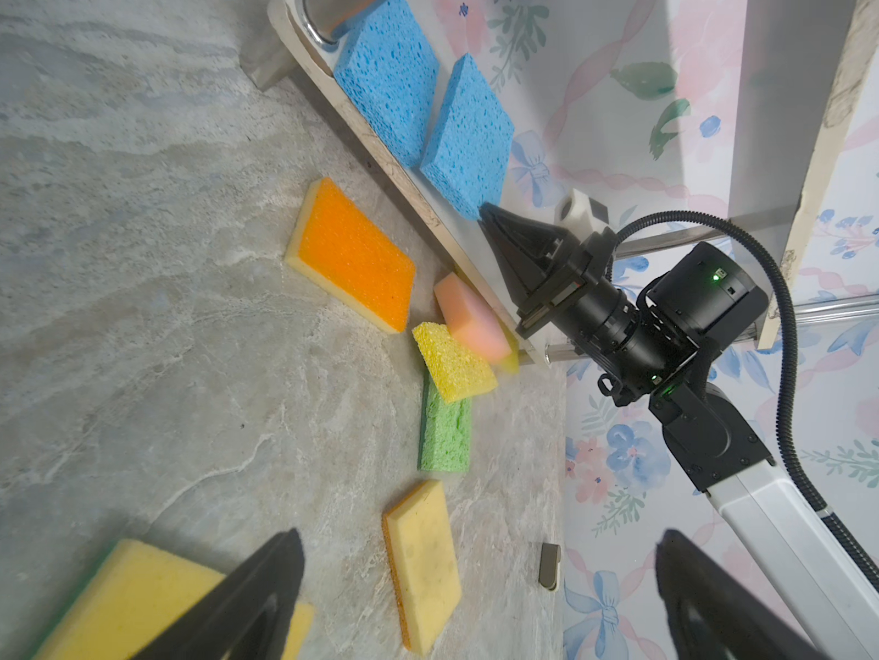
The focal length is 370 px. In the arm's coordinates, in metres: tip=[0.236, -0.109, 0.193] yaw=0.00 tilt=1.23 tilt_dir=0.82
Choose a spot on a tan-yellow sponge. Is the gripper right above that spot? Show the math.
Tan-yellow sponge: at (462, 374)
Where the gripper would land: (132, 513)
Error right in the picture ≈ 0.228 m
Error up in the picture ≈ 0.098 m
Picture right, in the arm's axes = (cos(yaw), sin(yaw)) = (cos(0.00), sin(0.00)) = (1.000, 0.000)
Picture up, in the arm's axes = (-sin(yaw), cos(yaw)) = (0.000, 1.000)
Move = error right × picture right + error up × picture up = 0.228 × (1.000, 0.000) + 0.098 × (0.000, 1.000) = (0.228, 0.098) m
Target = tip + move = (0.236, -0.109) + (0.228, 0.098) = (0.464, -0.011) m
Distance to move = √(0.228² + 0.098²) = 0.248 m
Lined up (within 0.02 m)? 0.248 ≥ 0.02, so no
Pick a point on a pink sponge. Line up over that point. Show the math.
Pink sponge: at (473, 324)
Where the gripper would land: (132, 513)
Error right in the picture ≈ 0.239 m
Error up in the picture ≈ 0.151 m
Picture right, in the arm's axes = (cos(yaw), sin(yaw)) = (cos(0.00), sin(0.00)) = (1.000, 0.000)
Picture up, in the arm's axes = (-sin(yaw), cos(yaw)) = (0.000, 1.000)
Move = error right × picture right + error up × picture up = 0.239 × (1.000, 0.000) + 0.151 × (0.000, 1.000) = (0.239, 0.151) m
Target = tip + move = (0.236, -0.109) + (0.239, 0.151) = (0.475, 0.042) m
Distance to move = √(0.239² + 0.151²) = 0.283 m
Lined up before the move (within 0.02 m)? 0.283 ≥ 0.02, so no
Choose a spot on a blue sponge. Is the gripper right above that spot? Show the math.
Blue sponge: at (466, 154)
Where the gripper would land: (132, 513)
Error right in the picture ≈ 0.122 m
Error up in the picture ≈ 0.242 m
Picture right, in the arm's axes = (cos(yaw), sin(yaw)) = (cos(0.00), sin(0.00)) = (1.000, 0.000)
Picture up, in the arm's axes = (-sin(yaw), cos(yaw)) = (0.000, 1.000)
Move = error right × picture right + error up × picture up = 0.122 × (1.000, 0.000) + 0.242 × (0.000, 1.000) = (0.122, 0.242) m
Target = tip + move = (0.236, -0.109) + (0.122, 0.242) = (0.358, 0.133) m
Distance to move = √(0.122² + 0.242²) = 0.271 m
Lined up (within 0.02 m)? 0.271 ≥ 0.02, so no
